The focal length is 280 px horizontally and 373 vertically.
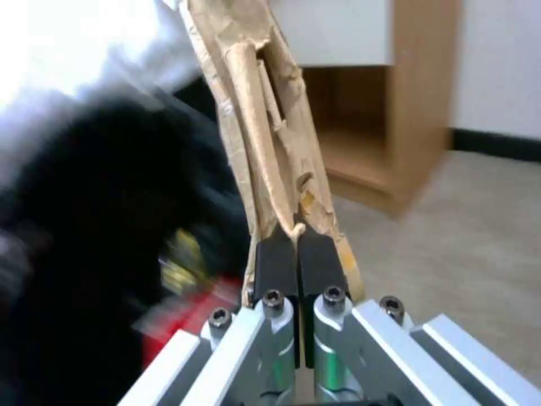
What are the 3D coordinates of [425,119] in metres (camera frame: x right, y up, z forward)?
(0.360, 0.139, 0.635)

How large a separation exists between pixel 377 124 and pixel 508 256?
453mm

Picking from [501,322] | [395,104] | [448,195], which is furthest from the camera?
[448,195]

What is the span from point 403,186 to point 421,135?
0.100 m

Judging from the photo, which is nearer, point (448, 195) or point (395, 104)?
point (395, 104)

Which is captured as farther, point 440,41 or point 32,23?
point 440,41

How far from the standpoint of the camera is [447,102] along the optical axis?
0.697 metres

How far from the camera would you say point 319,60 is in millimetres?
641

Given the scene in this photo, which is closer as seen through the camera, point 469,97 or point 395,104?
point 395,104

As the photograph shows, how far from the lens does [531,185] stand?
24.20 inches

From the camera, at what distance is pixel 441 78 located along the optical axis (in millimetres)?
648

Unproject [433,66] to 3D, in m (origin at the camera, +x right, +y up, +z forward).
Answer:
(0.364, 0.223, 0.610)

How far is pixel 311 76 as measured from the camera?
89.7 cm

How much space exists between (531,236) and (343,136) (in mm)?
486

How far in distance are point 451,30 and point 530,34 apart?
0.515 feet

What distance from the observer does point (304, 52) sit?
0.666m

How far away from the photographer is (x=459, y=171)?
715 mm

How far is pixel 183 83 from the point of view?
0.636m

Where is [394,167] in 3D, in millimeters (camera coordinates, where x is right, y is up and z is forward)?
(273, 54, 607)

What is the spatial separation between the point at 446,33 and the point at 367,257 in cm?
42.2

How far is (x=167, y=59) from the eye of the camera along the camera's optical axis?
0.613 metres

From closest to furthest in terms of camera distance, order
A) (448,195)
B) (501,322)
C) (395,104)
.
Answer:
(501,322) < (395,104) < (448,195)

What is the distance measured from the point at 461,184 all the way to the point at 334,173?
309 mm
